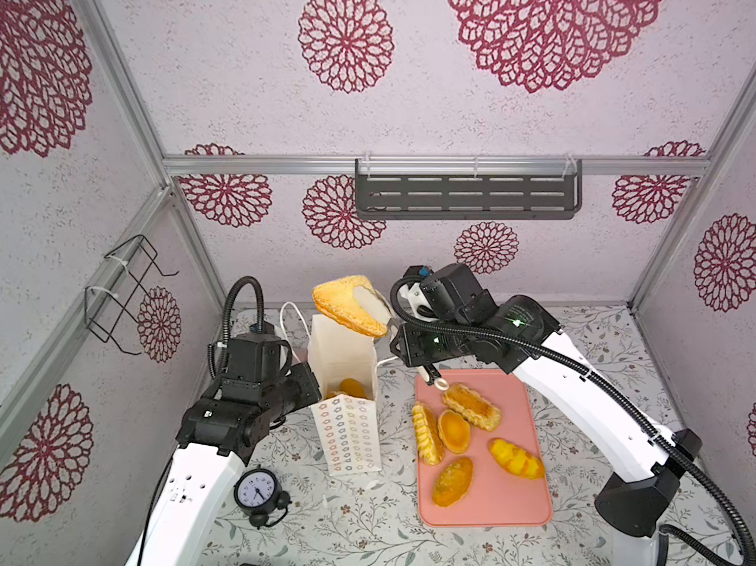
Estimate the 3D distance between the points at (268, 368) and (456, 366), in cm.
62.3
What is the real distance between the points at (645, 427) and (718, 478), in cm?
69.1
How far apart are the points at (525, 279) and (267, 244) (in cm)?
70.7
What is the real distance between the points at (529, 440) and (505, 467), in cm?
9.4
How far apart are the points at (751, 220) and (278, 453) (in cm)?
109.4
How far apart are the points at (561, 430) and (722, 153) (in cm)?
67.9
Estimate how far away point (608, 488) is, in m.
0.523
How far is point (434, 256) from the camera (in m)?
1.176
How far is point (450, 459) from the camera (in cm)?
92.8
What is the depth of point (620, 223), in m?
1.092
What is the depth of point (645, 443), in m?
0.464
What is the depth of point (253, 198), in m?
1.023
